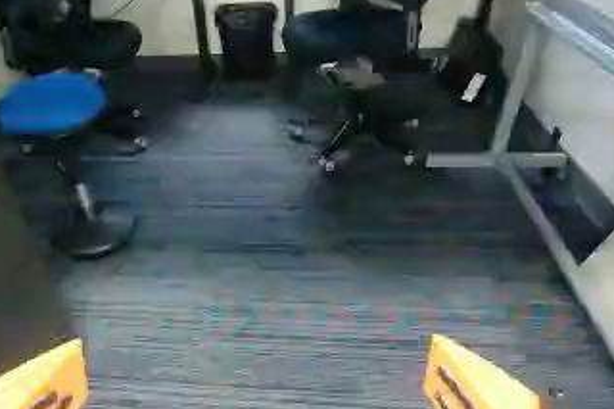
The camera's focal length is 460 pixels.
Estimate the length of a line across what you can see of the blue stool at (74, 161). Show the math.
Actual size ≈ 60.2 cm
Endpoints: (35, 78), (117, 251)
Size in pixels = √((117 − 35)² + (251 − 78)²) = 191 px
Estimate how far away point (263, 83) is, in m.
2.81
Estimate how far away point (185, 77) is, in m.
2.96
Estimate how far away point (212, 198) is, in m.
1.86
